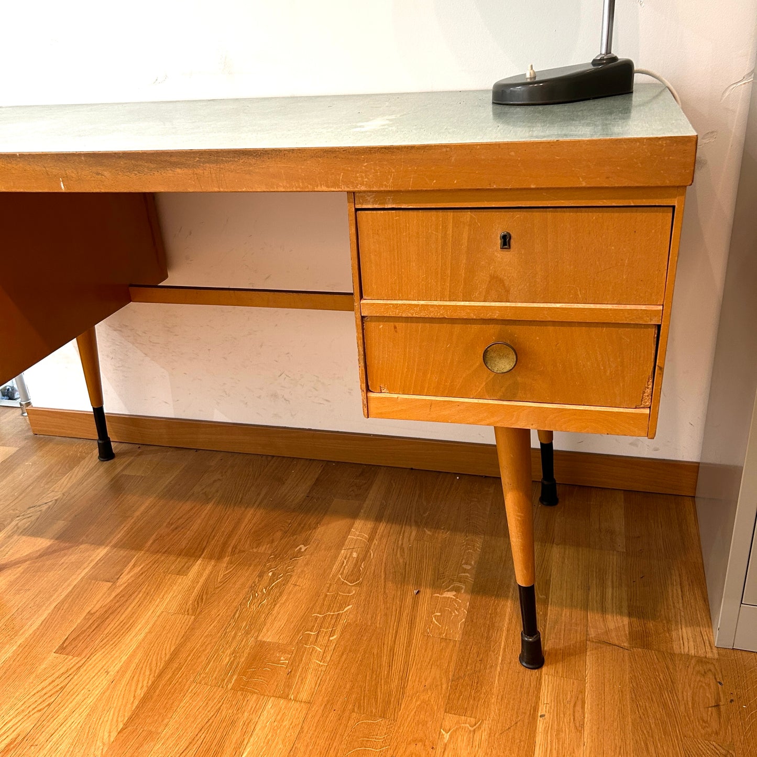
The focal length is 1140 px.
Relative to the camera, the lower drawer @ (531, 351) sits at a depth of 1.53 metres.
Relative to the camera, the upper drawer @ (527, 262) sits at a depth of 1.48 metres.
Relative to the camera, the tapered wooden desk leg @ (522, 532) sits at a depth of 1.70 metres.
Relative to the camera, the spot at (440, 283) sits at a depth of 1.51 metres.
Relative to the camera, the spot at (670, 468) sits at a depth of 2.15 metres.
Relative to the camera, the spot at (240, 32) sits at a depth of 2.00 metres.
